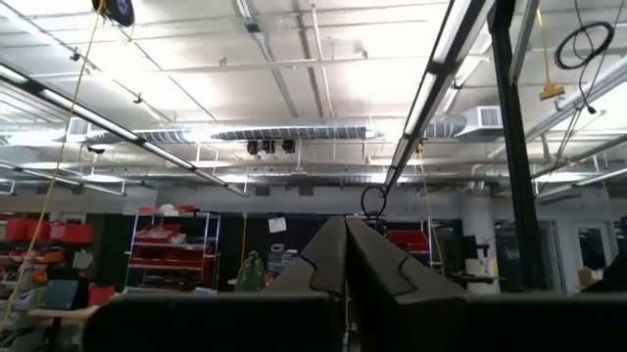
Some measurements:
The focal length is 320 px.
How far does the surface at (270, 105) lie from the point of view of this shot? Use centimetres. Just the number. 390.9
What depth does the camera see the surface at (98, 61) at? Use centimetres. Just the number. 322.1
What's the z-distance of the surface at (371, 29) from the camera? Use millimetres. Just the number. 2701
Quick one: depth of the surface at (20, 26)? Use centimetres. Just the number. 278.8
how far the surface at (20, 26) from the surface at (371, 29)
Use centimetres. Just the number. 310.0
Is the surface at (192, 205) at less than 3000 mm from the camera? No.
